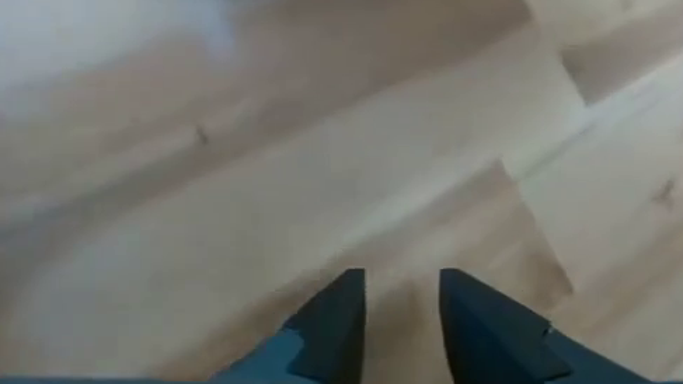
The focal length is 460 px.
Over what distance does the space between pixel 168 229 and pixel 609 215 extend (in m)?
0.124

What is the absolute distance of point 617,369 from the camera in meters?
0.059

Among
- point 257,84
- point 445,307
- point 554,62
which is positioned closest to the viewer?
point 445,307

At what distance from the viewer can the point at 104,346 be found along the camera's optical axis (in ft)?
0.315

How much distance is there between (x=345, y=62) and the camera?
0.124 meters

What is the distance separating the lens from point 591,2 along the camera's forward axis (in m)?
0.150

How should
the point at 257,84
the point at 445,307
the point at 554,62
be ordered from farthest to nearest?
the point at 554,62
the point at 257,84
the point at 445,307

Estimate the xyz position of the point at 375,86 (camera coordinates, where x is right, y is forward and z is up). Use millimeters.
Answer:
(9, 124, 29)

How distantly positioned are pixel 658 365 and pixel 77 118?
0.168 meters

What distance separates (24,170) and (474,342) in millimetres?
99

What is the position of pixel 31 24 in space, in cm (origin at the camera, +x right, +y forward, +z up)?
(-7.0, 10.8, 3.8)

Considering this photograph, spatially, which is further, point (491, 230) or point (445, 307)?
point (491, 230)

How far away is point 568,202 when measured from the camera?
5.15 inches

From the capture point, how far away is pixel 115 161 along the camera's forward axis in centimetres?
10.5

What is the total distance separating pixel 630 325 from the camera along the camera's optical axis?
0.415ft

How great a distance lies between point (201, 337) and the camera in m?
0.101

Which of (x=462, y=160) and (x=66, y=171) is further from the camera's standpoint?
(x=462, y=160)

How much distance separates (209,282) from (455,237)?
2.47 inches

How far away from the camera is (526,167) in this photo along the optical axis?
130 millimetres

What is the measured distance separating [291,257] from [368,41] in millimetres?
63

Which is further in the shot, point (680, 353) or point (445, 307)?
point (680, 353)

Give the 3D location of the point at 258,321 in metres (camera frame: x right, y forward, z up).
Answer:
(-0.019, 0.104, -0.030)
